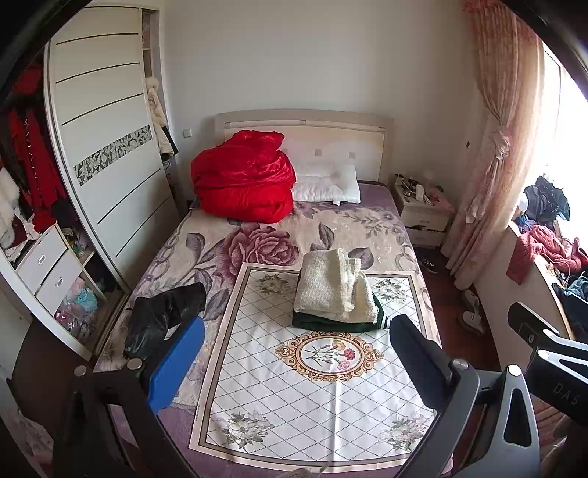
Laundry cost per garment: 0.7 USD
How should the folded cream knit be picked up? Grip it gently from both sides and lift it level so it stays folded.
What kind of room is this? A bedroom
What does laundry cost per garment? 0.7 USD
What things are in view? There is a bed with a red bundle of bedding, a pillow and folded clothes, plus a wardrobe, a nightstand, pink curtains and robot arms.
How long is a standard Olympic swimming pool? A standard Olympic swimming pool is 50 metres long.
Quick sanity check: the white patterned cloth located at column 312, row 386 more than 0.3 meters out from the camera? yes
